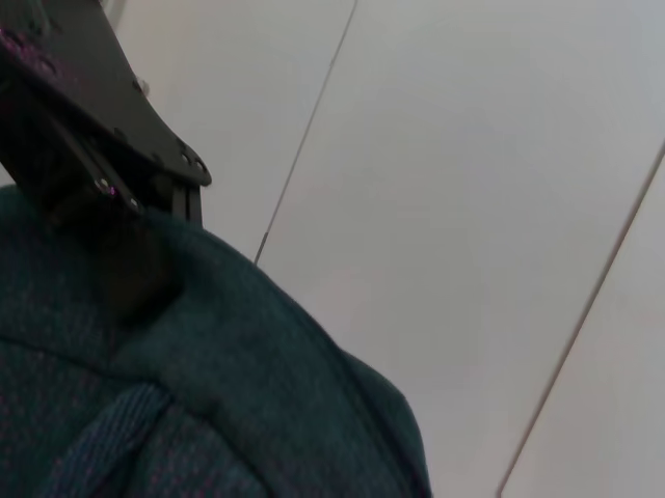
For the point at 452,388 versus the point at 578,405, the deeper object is the point at 452,388.
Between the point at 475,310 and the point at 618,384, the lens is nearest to the point at 618,384.
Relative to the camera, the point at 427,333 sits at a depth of 47.8 centimeters.
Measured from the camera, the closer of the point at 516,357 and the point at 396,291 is the point at 516,357.
